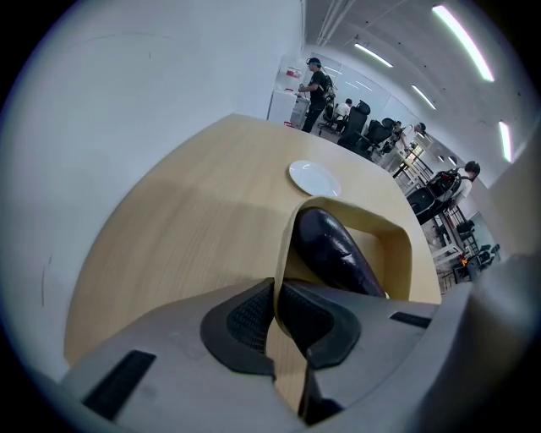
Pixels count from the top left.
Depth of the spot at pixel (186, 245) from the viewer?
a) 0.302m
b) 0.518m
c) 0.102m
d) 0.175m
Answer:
d)
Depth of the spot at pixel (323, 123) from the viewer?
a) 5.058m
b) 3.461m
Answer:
b)
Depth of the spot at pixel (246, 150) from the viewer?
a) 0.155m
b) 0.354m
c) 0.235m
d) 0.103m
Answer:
b)
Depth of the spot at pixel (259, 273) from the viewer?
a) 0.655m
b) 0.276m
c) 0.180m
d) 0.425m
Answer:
c)
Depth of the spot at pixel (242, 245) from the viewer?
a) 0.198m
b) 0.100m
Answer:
a)
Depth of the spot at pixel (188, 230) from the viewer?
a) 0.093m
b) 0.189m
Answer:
b)
